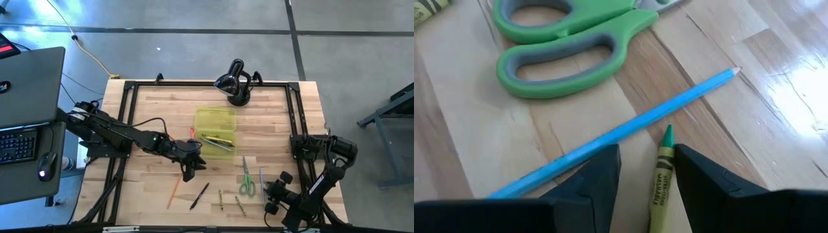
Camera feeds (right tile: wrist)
- how much the gripper must go left-right, up-down and front-back for touching the blue pencil at 627,126 (centimeters)? Just the number. Positive means right and up and forward.
= [-0.9, 1.9, -0.9]
- Tell me the sideways offset of the green crayon at 660,175 relative to the end effector. Report lengths in centimeters. Just the number. Positive means right.
= 0.5
